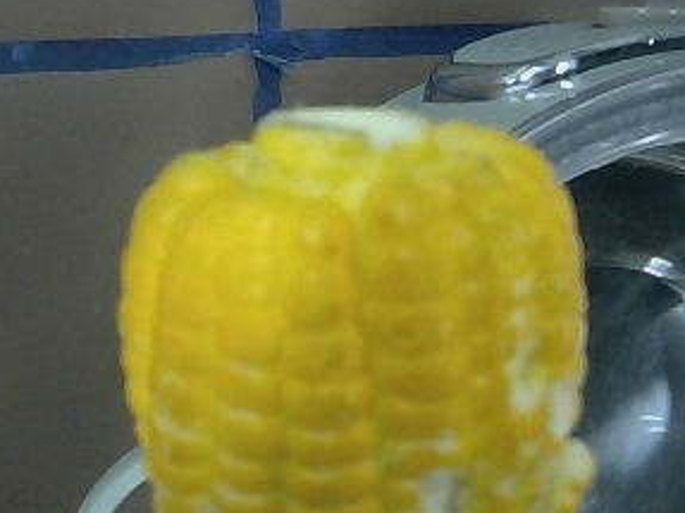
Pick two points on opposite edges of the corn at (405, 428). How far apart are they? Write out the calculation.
True size: about 4.7 cm
Endpoints: (139, 440), (573, 422)
Apparent size = sqrt((573 - 139)^2 + (440 - 422)^2) = 434 px
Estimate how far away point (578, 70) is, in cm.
24.9
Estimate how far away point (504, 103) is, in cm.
25.2
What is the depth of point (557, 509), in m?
0.12
